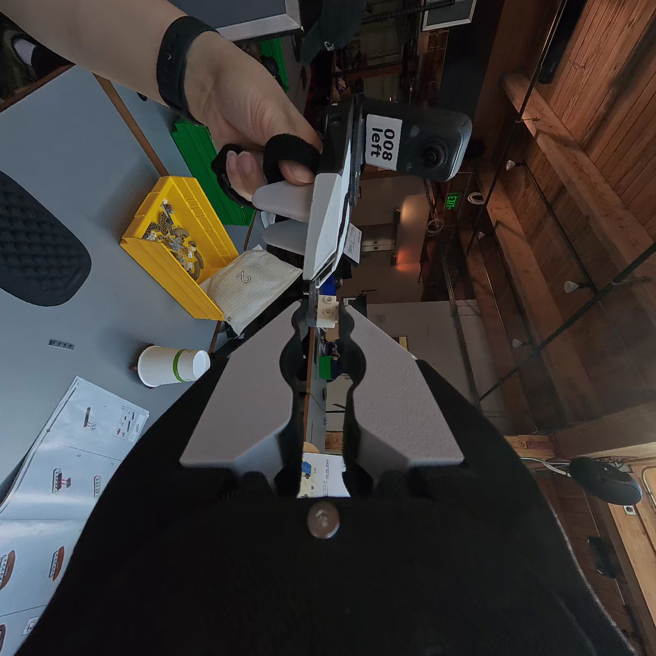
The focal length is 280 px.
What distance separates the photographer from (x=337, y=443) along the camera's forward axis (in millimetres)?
2858

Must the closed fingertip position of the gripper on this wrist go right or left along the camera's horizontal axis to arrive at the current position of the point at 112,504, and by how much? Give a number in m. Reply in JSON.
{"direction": "left", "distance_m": 0.042}

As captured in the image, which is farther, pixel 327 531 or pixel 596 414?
pixel 596 414

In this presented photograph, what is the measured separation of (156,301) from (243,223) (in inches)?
15.15

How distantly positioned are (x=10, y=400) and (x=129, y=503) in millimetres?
498

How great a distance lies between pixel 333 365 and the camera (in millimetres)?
2625

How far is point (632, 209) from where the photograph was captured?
234.6 centimetres

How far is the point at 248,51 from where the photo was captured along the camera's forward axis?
0.935 metres

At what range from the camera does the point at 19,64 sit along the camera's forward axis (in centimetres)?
88.3

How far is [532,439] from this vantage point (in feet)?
8.626

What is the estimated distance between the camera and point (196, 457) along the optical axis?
0.212 ft

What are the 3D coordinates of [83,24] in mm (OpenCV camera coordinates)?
(-176, -218, 198)

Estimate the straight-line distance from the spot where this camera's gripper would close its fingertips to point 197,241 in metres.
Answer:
0.743

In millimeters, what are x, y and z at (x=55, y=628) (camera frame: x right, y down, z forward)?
(-41, 45, 41)

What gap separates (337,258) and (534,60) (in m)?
5.606

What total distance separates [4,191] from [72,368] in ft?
0.847

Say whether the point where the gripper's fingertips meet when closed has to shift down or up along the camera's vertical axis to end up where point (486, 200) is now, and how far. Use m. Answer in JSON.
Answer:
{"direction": "up", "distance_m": 2.055}

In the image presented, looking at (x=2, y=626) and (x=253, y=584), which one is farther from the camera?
(x=2, y=626)

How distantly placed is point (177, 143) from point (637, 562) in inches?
152.19

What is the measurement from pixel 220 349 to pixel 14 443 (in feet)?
1.698

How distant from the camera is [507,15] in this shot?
3458 millimetres

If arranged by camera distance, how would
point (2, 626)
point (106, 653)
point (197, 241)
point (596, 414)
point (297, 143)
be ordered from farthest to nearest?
point (596, 414), point (197, 241), point (2, 626), point (297, 143), point (106, 653)

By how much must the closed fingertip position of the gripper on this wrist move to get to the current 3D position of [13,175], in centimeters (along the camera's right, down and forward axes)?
(-43.2, -19.7, 22.6)

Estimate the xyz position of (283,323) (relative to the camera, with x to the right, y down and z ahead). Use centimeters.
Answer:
(-1.9, -0.2, 11.4)

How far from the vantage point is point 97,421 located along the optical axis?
48.1 cm

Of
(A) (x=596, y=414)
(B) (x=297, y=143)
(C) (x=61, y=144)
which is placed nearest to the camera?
(B) (x=297, y=143)

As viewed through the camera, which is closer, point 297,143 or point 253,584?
point 253,584
